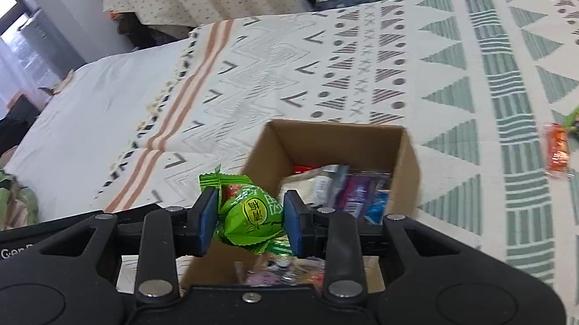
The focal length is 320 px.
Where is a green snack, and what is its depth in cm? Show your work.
Position in the image: (250, 218)
Edge pixels: (229, 242), (274, 198)
Size in the image = √((274 − 229)² + (242 − 198)²) = 63 px
True size ≈ 2.5 cm
Depth = focal length × true size / size in the image = 320 × 2.5 / 63 = 12.7 cm
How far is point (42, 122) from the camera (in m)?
1.08
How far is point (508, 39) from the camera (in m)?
0.37
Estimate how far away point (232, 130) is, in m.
0.53
